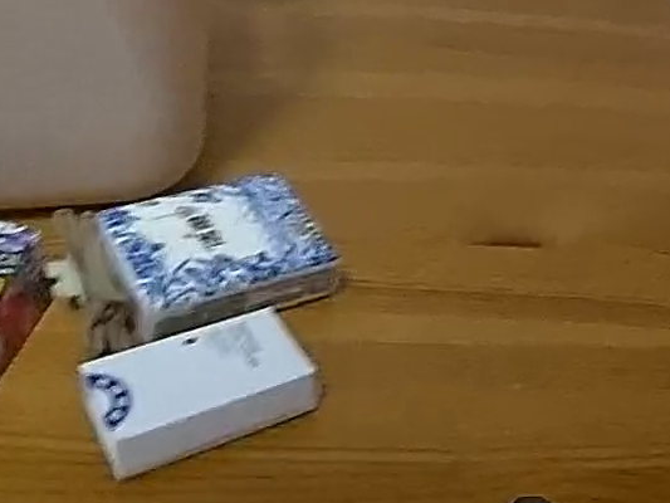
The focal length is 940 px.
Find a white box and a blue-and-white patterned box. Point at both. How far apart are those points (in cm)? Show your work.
White box: at (164, 401), depth ≈ 25.0 cm
Blue-and-white patterned box: at (213, 253), depth ≈ 28.2 cm
Gap across the image ≈ 4.3 cm
Depth gap = 28.2 - 25.0 = 3.2 cm
Total distance = √(gap across the image² + depth gap²) = √(4.3² + 3.2²) = 5.4 cm
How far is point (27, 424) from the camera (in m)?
0.26
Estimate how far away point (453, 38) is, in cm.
43.6
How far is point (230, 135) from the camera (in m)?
0.37
